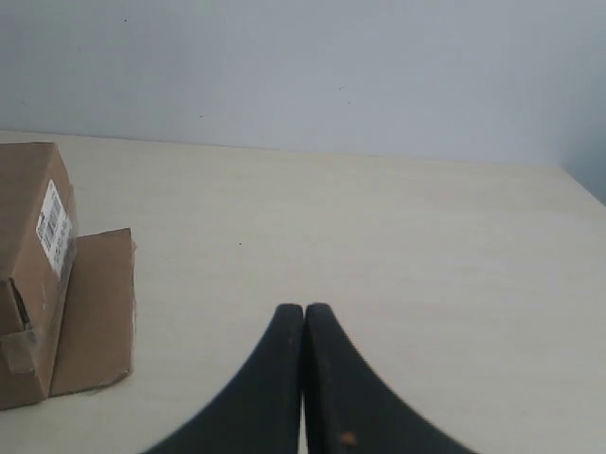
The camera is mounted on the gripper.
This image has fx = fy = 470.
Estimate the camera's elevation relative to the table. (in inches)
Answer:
~10.9 inches.
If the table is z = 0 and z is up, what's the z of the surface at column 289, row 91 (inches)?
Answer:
~3.6 inches.
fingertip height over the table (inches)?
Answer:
~7.4 inches.
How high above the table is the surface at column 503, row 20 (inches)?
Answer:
~8.0 inches.
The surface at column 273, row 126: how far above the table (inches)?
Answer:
~1.4 inches.
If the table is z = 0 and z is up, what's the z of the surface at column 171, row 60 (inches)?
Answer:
~4.7 inches.
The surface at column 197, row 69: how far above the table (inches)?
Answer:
~4.3 inches.
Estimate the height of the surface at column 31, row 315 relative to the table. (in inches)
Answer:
~2.8 inches.
